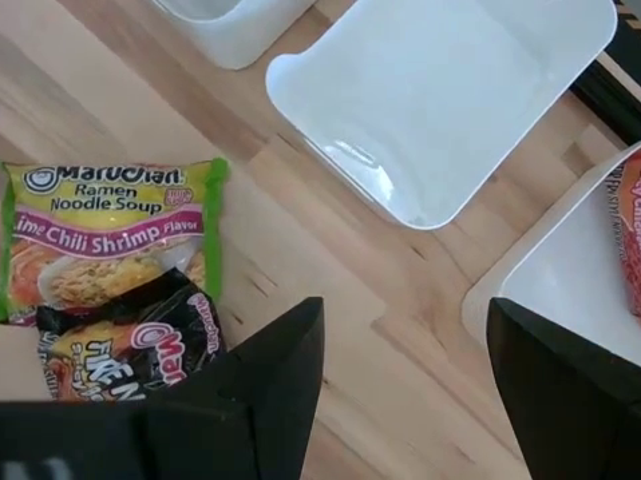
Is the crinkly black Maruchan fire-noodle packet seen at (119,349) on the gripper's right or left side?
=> left
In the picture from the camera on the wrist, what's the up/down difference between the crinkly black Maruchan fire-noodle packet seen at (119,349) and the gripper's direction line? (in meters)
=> down by 0.098 metres
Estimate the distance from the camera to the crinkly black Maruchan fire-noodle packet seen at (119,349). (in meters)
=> 0.264 metres
